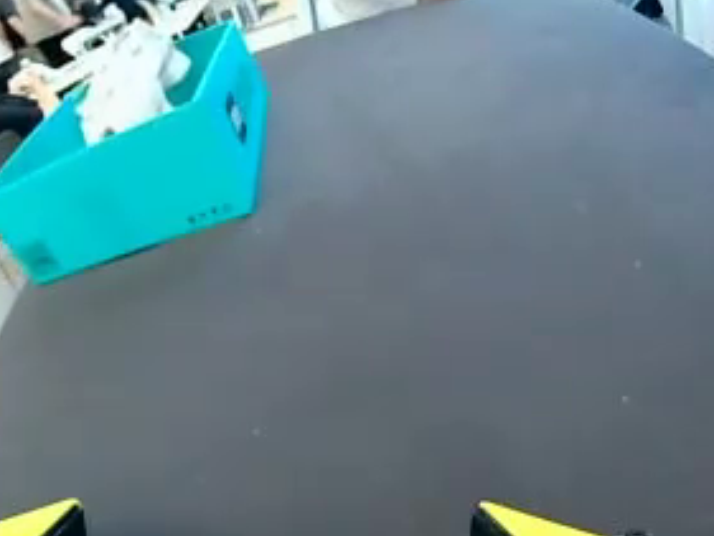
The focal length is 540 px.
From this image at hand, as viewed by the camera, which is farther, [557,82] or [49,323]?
[557,82]

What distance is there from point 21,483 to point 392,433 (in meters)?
0.307

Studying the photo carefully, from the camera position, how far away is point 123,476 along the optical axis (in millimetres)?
341

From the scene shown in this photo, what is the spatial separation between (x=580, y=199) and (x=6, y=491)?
1.810 ft

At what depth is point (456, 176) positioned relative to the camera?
0.509 m

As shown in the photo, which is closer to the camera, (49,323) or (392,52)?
(49,323)

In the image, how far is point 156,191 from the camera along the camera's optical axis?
0.524 metres

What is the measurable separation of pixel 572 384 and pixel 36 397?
1.489ft

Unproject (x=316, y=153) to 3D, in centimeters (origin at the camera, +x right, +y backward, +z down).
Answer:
(-4.6, -62.1, -13.4)

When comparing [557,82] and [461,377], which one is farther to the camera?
[557,82]

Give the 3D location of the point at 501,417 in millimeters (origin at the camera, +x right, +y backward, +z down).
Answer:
(89, -308, 88)

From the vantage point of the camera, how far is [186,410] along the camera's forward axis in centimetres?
37.6

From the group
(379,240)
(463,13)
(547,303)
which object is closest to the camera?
(547,303)

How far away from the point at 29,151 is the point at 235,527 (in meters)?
0.583

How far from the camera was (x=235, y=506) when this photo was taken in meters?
0.304

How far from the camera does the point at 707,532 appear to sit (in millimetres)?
215

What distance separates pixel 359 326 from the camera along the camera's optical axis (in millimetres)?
395

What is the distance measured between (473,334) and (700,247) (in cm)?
20.1

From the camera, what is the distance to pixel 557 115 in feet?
1.808

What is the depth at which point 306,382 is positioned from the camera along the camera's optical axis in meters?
0.369

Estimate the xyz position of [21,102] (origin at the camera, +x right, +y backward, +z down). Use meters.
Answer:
(-1.083, -1.468, -0.574)

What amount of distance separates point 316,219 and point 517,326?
23.3 cm

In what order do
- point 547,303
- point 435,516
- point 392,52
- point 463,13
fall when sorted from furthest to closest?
point 463,13 > point 392,52 > point 547,303 > point 435,516
